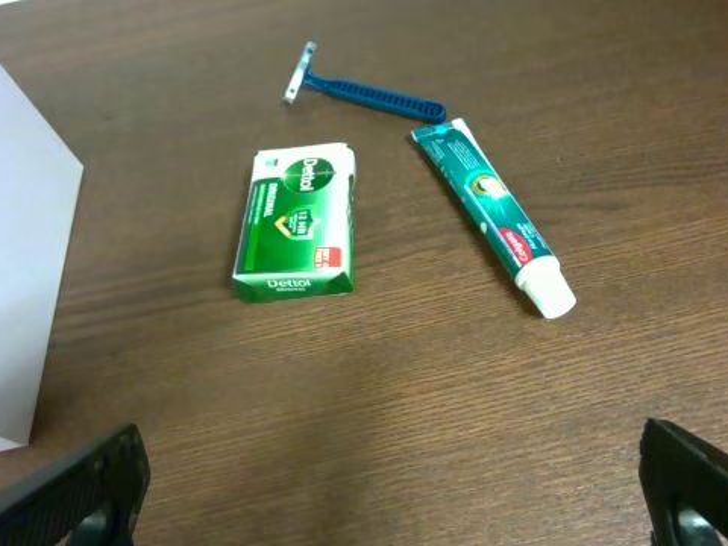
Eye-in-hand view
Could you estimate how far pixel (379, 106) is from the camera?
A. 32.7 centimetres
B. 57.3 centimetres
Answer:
A. 32.7 centimetres
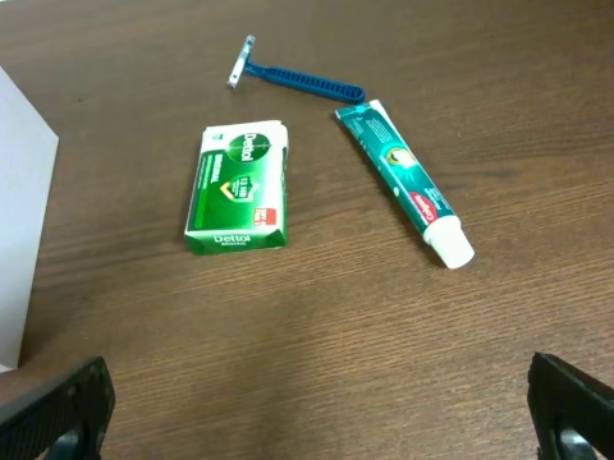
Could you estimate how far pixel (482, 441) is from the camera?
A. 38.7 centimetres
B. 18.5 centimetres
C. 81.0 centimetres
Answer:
B. 18.5 centimetres
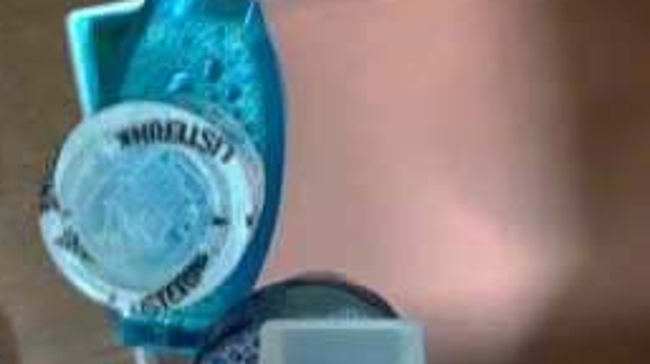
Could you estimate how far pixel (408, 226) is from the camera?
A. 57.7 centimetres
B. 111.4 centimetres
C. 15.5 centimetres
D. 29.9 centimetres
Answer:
D. 29.9 centimetres
